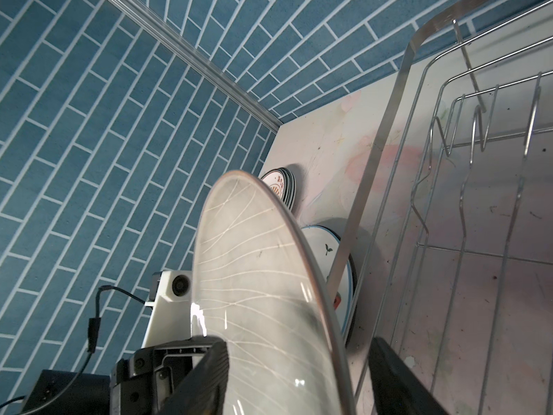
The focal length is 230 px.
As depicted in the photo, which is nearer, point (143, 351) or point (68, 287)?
point (143, 351)

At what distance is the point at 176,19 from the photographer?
0.611 meters

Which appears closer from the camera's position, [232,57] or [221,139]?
[232,57]

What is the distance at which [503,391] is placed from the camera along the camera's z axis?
0.155 meters

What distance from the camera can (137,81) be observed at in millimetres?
641

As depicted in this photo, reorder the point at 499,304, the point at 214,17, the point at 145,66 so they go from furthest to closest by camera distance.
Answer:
the point at 145,66
the point at 214,17
the point at 499,304

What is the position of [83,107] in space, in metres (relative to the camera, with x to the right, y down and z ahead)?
(-0.447, -0.216, 0.593)

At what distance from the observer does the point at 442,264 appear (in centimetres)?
22.5

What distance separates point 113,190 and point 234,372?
1.986 ft

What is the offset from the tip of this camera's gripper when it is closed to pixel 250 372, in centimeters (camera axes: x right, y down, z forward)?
(-2.4, 5.0, 6.3)

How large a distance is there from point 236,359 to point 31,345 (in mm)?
671

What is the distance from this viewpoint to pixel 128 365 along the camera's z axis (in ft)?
0.643

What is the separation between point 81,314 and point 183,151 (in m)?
0.454

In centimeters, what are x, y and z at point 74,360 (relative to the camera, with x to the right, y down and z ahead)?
(-48.7, 34.9, 59.3)

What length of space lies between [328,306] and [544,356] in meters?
0.202

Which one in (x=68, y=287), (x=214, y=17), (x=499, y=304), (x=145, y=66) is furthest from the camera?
(x=145, y=66)

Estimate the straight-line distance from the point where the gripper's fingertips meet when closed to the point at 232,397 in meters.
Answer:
0.116

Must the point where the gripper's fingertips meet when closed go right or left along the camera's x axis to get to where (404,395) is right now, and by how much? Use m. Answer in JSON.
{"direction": "right", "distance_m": 0.029}

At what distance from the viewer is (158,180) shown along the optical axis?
670 mm

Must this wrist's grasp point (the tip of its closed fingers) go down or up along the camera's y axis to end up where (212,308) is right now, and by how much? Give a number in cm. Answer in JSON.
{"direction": "down", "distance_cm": 2.9}

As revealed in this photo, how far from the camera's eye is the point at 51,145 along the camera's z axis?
1.864 feet

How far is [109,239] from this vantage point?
62.0 centimetres

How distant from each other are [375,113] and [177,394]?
454mm

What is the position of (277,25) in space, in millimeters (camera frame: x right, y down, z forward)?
(5, -343, 486)

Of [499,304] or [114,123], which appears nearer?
[499,304]

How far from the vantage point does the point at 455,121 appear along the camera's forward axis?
282 millimetres

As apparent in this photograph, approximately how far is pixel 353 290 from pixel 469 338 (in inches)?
4.52
